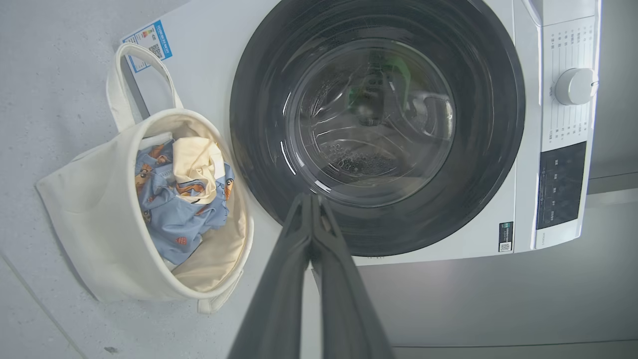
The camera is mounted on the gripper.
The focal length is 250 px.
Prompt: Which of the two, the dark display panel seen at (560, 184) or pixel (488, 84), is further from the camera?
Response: The dark display panel seen at (560, 184)

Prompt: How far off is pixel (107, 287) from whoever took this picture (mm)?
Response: 363 millimetres

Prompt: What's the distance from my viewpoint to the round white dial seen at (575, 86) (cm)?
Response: 39.8 centimetres

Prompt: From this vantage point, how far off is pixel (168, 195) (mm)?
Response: 326 millimetres

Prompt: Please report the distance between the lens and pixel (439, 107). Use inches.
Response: 16.9 inches

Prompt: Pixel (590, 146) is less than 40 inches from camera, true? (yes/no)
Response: Yes

